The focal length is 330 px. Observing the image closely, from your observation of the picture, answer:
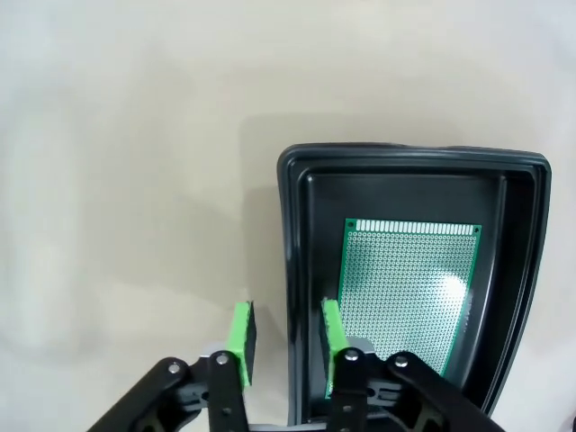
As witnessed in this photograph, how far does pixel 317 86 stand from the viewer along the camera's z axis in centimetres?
14.2

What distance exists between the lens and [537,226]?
13.6 centimetres

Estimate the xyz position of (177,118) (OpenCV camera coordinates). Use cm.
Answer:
(-4.9, -4.9, 14.1)

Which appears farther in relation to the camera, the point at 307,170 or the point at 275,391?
the point at 275,391

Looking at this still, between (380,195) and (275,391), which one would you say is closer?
(380,195)

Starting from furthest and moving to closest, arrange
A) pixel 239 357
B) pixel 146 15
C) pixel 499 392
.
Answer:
pixel 499 392 → pixel 146 15 → pixel 239 357

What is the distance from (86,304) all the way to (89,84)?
0.12 metres

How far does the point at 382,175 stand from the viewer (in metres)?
0.15

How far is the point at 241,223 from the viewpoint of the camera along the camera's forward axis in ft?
0.50

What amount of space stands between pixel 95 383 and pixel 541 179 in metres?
0.29

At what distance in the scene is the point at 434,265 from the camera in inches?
6.43

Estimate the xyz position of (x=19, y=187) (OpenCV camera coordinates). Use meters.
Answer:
(-0.150, -0.020, 0.142)

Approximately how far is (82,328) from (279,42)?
7.51 inches

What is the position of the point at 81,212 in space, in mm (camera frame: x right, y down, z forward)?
(-105, -5, 148)

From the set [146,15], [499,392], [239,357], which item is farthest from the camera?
[499,392]

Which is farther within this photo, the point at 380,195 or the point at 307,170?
the point at 380,195

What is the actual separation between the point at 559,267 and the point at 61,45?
0.35 metres

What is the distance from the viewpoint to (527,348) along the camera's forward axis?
0.19 meters

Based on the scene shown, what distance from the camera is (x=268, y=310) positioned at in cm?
16.4

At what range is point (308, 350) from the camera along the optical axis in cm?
16.6

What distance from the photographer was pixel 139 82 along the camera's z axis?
0.446ft

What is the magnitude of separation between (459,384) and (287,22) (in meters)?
0.25

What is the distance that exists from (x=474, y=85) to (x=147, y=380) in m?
0.20
